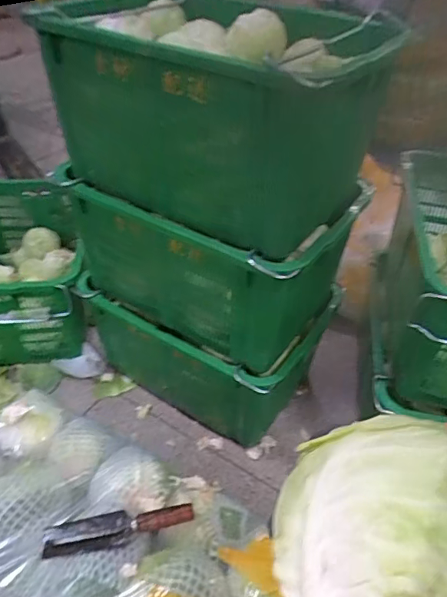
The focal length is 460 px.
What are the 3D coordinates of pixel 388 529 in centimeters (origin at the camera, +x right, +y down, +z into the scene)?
(7.6, 10.7, 21.5)

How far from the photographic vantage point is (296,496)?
10.21 inches

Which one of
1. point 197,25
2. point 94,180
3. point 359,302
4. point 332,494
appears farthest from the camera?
point 359,302

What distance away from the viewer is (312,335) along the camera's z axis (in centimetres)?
133.5

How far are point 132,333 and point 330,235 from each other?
628 millimetres

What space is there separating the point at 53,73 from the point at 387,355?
109.9 cm

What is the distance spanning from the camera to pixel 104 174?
1.01 m

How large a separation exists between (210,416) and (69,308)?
531 mm

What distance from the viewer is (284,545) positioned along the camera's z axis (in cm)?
25.4

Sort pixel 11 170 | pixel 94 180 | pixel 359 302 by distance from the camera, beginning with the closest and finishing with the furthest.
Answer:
1. pixel 94 180
2. pixel 359 302
3. pixel 11 170

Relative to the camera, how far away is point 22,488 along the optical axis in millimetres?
823

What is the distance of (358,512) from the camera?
0.23 meters

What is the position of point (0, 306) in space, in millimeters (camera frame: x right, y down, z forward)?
(-631, 24, 1323)

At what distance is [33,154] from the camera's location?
2.52 meters

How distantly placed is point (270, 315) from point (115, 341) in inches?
19.93

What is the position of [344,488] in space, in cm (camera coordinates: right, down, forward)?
(6.2, 9.7, 23.7)

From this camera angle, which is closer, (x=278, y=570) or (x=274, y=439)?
(x=278, y=570)

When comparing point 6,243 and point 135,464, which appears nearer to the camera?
point 135,464

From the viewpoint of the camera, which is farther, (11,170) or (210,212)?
(11,170)

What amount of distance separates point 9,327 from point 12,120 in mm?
1532

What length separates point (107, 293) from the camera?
4.370 ft

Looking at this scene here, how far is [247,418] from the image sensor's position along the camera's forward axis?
147.3cm

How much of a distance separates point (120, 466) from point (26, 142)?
7.233 ft
